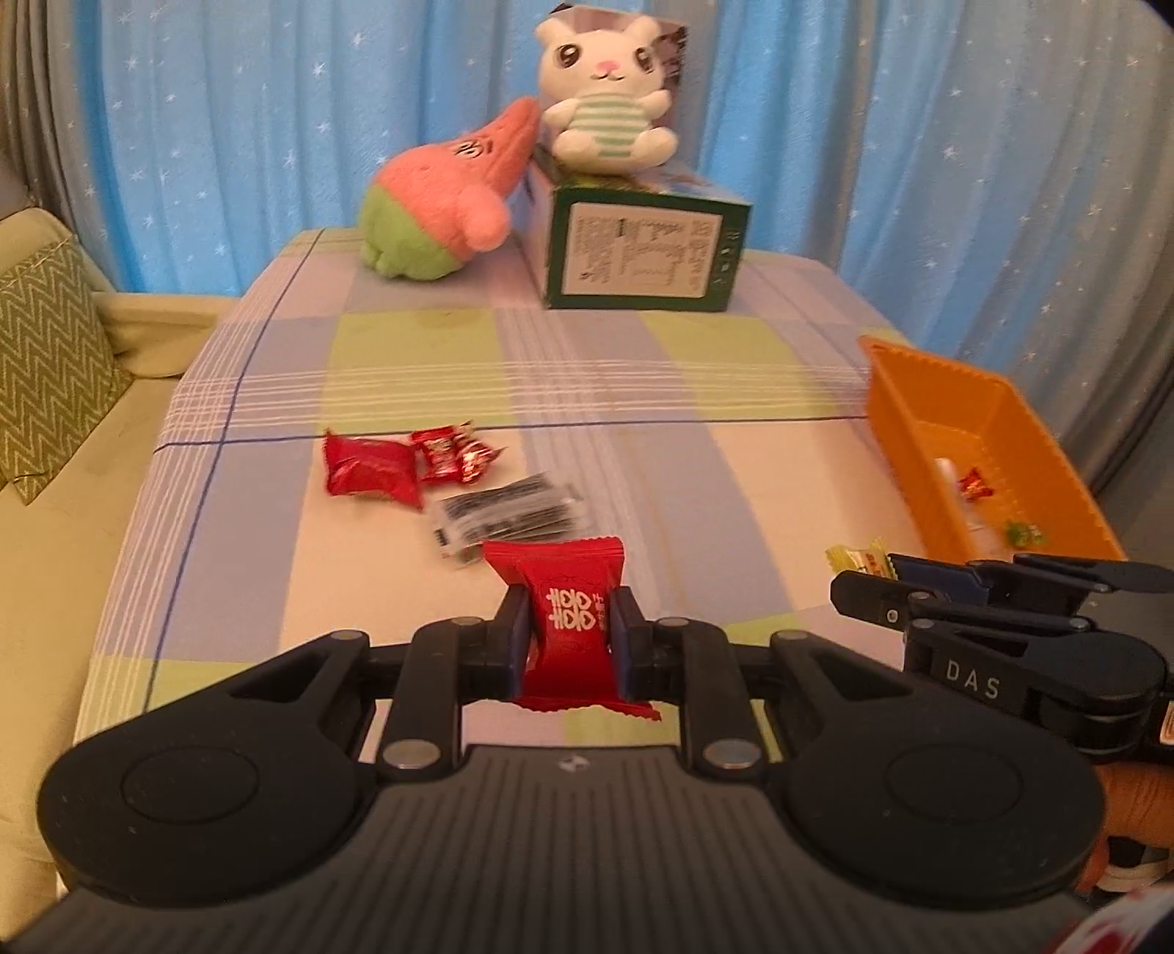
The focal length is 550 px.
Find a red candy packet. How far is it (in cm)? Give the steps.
Pixel: (360, 465)
Edge pixels: (370, 493), (379, 439)
Size in pixels = √((379 - 370)² + (493 - 439)²) = 55 px
True size ≈ 3.3 cm
Distance from the camera = focal length × true size / size in pixels = 550 × 3.3 / 55 = 33.0 cm
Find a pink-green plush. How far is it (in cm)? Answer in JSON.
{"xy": [434, 207], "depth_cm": 48.7}
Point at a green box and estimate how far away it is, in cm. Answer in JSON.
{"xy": [654, 240], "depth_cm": 49.9}
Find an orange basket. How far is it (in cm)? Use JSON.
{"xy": [931, 409], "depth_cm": 46.8}
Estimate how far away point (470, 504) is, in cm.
31.3
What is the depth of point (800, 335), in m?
0.56
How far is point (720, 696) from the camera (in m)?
0.07
